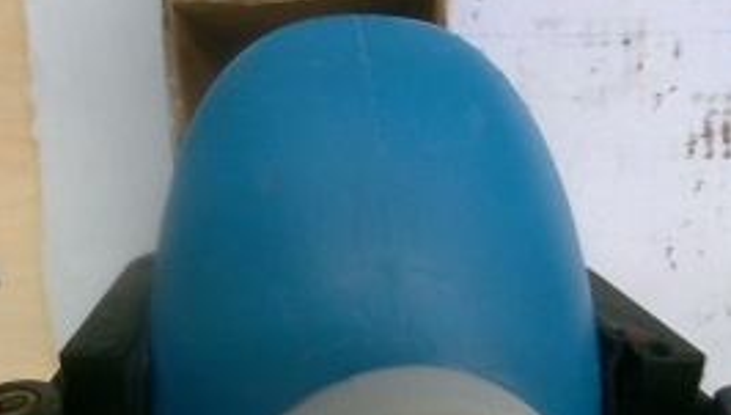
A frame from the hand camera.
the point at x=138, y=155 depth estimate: 15.1 in
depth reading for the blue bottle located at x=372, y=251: 2.8 in
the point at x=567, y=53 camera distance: 15.4 in
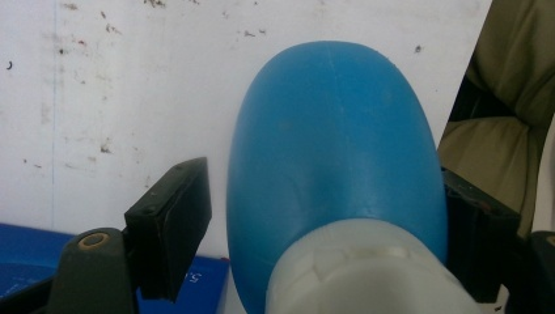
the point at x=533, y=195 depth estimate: 12.8 in
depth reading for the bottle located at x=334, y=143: 1.9 in
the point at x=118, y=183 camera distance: 9.1 in
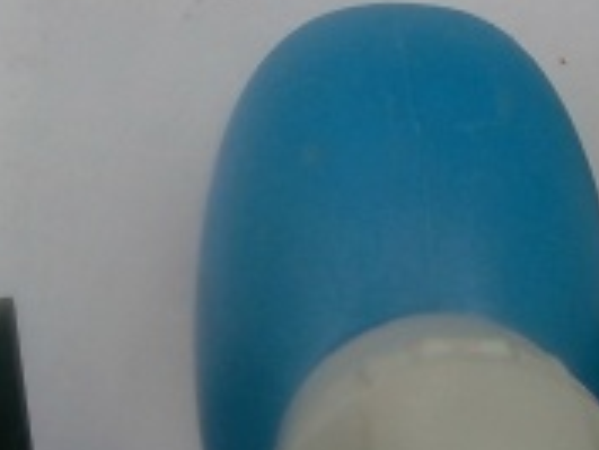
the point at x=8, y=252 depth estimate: 9.7 in
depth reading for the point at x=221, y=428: 3.3 in
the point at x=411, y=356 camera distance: 2.5 in
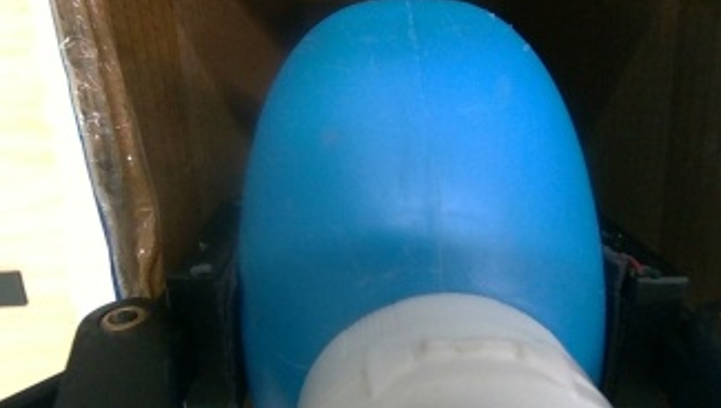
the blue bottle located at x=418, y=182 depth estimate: 2.7 in
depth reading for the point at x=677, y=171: 3.8 in
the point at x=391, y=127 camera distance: 2.8 in
